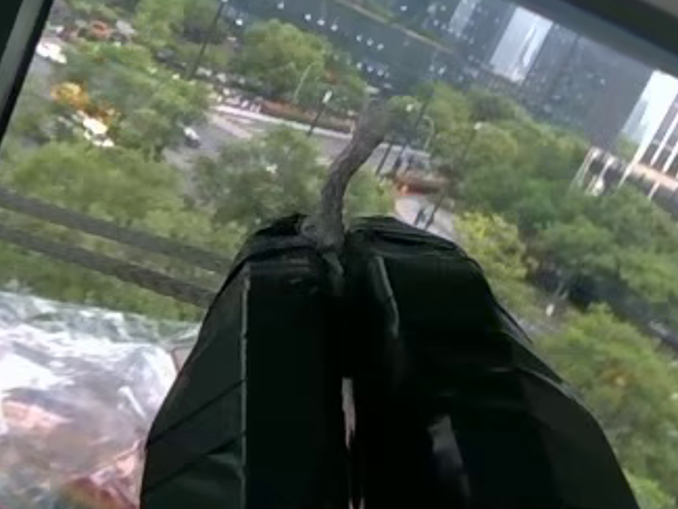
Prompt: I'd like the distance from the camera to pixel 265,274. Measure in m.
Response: Looks like 0.080 m.

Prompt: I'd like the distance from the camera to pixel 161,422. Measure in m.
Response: Roughly 0.070 m.

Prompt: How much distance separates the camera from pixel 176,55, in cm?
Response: Depth: 75.2 cm.

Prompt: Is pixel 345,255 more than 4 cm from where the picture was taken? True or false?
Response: true

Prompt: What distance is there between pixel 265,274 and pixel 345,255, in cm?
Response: About 1.3 cm.

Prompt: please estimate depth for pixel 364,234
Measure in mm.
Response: About 89 mm from the camera.

